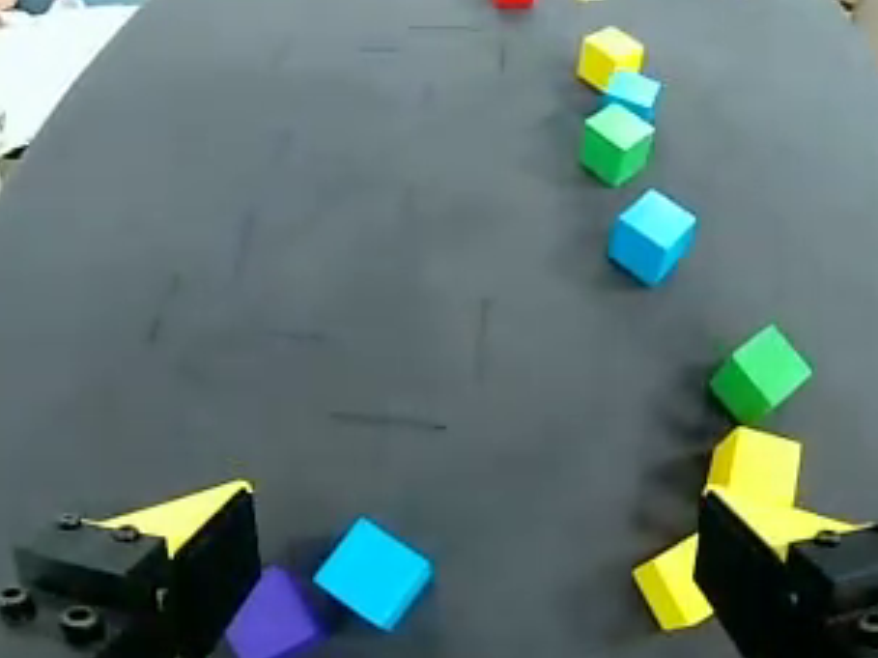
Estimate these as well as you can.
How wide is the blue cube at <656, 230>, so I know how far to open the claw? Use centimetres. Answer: Roughly 3.5 cm.
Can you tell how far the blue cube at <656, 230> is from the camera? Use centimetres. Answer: 28.5 cm or so.
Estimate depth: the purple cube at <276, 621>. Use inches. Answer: Depth: 7.1 in.
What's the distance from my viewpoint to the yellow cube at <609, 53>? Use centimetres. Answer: That's 37.0 cm.
